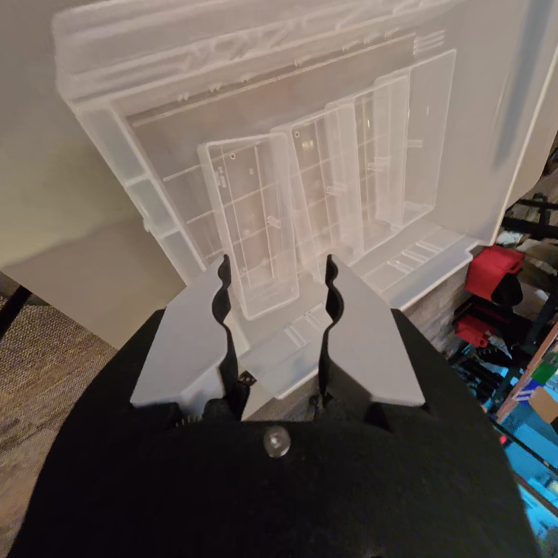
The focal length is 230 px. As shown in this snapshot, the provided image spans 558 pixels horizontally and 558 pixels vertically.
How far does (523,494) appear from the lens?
4872 mm

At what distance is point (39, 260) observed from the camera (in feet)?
0.513

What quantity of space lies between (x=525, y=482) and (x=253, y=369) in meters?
8.104

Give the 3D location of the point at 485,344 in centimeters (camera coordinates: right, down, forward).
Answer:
(228.4, 72.5, 258.9)

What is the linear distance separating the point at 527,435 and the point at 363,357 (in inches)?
288.00

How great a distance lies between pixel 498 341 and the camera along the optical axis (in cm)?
268.7

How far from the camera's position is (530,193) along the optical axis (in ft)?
7.073

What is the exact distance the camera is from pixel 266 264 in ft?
0.809

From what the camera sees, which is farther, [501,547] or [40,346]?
[40,346]

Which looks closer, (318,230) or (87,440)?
(87,440)

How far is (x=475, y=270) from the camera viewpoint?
2156 mm

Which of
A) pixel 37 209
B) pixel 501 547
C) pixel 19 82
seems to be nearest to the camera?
pixel 501 547

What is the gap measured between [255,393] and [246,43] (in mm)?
366

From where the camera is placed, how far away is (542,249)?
6.516 feet

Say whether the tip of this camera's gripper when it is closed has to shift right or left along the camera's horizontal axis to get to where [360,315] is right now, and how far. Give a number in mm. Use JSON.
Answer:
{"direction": "right", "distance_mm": 30}

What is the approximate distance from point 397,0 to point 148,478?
0.270m

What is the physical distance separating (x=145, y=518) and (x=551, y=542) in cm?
836.8

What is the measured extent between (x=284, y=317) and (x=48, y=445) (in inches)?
52.67

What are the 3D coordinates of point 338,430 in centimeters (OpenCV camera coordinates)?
(1.3, 3.3, 5.1)

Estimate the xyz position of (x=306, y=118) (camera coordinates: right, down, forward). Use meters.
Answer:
(0.023, -0.137, 0.200)

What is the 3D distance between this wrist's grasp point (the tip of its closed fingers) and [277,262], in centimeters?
10.0

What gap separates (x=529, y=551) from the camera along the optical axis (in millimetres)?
40

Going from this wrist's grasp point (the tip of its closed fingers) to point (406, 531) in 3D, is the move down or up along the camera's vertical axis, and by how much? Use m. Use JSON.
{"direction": "down", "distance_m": 0.057}

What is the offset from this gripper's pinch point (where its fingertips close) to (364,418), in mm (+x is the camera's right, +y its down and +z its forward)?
(24, 55, -86)

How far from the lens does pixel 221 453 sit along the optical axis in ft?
0.155

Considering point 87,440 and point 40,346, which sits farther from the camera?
point 40,346

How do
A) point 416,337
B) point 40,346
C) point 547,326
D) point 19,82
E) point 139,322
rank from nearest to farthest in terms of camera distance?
point 416,337
point 19,82
point 139,322
point 40,346
point 547,326
